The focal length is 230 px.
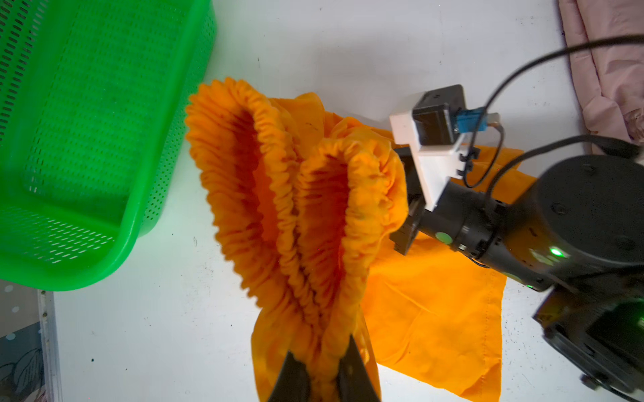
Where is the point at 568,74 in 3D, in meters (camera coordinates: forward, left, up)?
(0.344, -0.377, 0.172)

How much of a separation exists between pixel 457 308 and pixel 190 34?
439 millimetres

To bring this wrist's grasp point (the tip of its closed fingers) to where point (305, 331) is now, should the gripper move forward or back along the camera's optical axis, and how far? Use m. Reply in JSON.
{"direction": "back", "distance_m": 0.022}

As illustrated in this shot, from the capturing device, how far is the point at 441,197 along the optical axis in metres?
0.210

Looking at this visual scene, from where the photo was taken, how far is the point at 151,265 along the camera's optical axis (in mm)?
303

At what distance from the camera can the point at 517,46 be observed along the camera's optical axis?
1.118 feet

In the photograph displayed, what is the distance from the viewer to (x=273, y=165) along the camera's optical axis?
76 millimetres

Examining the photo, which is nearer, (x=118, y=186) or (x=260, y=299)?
(x=260, y=299)

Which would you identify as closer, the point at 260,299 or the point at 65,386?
the point at 260,299

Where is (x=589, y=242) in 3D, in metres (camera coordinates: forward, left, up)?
(0.118, -0.140, -0.023)

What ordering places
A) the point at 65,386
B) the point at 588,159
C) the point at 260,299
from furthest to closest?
the point at 65,386, the point at 588,159, the point at 260,299

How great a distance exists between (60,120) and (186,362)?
34.3 cm

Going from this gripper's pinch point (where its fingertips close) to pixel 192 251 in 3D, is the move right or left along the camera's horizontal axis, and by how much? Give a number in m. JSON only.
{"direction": "left", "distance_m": 0.173}

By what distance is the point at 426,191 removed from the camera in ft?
0.638

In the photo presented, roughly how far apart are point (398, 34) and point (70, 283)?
472mm

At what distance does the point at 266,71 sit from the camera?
31.9cm

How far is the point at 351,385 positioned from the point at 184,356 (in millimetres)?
344

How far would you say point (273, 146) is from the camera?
0.249 ft

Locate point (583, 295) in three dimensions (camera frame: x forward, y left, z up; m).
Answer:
(0.155, -0.180, -0.064)

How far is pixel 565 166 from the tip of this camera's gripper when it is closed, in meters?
0.163

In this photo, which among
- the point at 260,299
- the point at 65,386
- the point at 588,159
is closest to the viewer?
the point at 260,299

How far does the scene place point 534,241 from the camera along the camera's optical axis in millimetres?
137

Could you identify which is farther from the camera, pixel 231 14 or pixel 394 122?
pixel 231 14

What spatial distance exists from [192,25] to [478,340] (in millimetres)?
491

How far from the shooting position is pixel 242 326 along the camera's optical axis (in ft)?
1.010

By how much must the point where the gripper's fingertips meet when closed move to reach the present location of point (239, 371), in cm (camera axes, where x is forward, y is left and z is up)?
(21.2, 10.9, -17.2)

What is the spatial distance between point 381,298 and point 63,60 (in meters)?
0.513
